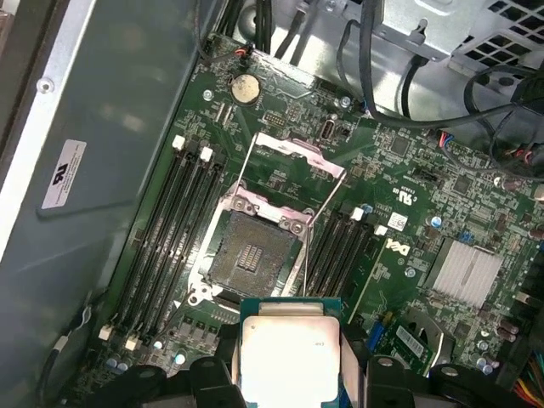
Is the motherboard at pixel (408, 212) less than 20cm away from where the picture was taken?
No.
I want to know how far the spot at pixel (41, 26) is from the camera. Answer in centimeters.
9.7cm.
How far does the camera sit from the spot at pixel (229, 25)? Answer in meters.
0.255m.
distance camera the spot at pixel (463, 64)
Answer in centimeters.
26.8cm.
